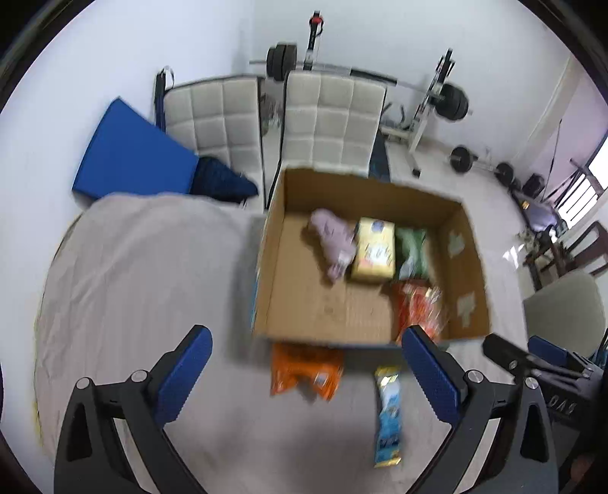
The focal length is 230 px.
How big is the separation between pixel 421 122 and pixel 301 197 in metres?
1.698

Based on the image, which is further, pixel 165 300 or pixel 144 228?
pixel 144 228

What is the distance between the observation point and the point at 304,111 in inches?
30.54

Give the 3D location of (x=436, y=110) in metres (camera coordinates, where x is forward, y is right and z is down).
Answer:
(1.299, 0.977, -1.084)

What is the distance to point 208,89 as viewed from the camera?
606mm

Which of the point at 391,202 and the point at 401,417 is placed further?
the point at 391,202

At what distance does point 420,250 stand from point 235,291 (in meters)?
0.311

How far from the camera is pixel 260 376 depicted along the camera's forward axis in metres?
0.299

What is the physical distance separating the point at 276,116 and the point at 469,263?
73.36 inches

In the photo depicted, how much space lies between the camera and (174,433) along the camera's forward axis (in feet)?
0.748

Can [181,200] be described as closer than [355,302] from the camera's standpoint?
No

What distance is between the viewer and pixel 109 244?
1.148ft

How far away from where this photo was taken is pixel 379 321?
0.353m

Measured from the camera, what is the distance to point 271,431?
0.849ft

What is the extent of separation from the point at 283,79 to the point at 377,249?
142.6cm

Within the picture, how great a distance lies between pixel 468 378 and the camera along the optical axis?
0.062 metres

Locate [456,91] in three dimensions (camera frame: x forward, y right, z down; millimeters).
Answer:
(1048, 1042, -1130)

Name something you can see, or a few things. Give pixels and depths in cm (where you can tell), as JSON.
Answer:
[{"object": "open cardboard box", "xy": [277, 262]}, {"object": "lilac cloth", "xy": [334, 239], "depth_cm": 36.5}, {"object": "green packet", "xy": [410, 243], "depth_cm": 37.0}, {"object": "yellow tissue pack", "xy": [374, 249], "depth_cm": 36.3}, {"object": "blue-and-gold bar packet", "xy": [388, 414], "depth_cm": 27.4}, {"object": "orange packet", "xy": [304, 371], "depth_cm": 27.8}]
